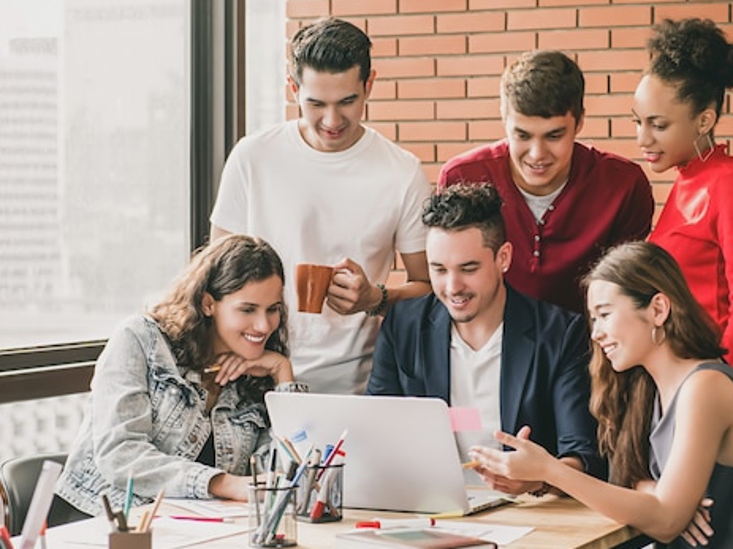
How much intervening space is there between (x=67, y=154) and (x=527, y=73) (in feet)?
6.00

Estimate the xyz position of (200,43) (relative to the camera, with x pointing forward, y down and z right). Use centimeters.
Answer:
(530, -90, -65)

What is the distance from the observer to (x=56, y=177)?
4436 mm

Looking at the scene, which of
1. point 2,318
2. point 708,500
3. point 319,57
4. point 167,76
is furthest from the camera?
point 167,76

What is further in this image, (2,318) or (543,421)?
(2,318)

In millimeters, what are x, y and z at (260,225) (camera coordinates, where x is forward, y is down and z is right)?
(3642, -132, -285)

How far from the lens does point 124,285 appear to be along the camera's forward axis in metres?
4.85

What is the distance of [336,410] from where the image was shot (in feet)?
9.09

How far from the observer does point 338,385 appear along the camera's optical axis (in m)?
3.56

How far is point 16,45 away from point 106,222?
2.53ft

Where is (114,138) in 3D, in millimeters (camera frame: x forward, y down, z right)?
(4776, -481, -890)

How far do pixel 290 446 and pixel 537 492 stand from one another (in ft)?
2.01

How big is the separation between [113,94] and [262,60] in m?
0.93

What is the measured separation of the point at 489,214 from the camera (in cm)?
320

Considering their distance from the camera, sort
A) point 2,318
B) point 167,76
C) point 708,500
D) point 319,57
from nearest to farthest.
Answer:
point 708,500 < point 319,57 < point 2,318 < point 167,76

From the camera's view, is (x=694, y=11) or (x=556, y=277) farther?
(x=694, y=11)

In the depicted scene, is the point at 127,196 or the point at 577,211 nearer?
the point at 577,211

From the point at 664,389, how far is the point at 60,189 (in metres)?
2.32

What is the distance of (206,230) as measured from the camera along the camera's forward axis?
207 inches

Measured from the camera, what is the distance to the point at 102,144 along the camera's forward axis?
4.70 meters

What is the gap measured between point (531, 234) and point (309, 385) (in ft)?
2.28

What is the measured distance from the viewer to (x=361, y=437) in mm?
2784

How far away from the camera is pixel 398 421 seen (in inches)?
107
